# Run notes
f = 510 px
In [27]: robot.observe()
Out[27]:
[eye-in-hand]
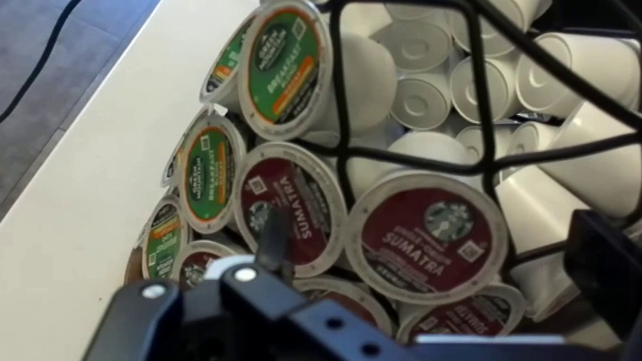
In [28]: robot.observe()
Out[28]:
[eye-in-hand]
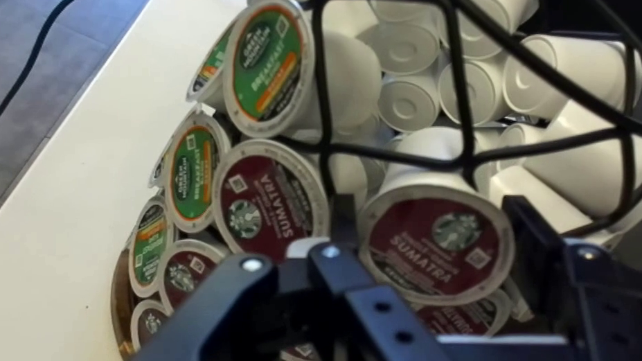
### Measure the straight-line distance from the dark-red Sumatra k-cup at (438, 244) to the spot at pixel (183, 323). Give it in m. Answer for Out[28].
0.09 m.

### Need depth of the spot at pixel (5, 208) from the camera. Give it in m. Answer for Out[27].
1.15 m.

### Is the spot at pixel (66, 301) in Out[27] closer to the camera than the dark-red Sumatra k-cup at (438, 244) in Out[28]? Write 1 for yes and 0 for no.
0

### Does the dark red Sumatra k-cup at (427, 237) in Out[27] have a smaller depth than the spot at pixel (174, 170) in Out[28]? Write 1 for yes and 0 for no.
1

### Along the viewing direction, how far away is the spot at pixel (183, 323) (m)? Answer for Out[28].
0.10 m.

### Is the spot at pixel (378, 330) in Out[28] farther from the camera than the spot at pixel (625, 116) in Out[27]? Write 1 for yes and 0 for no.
0

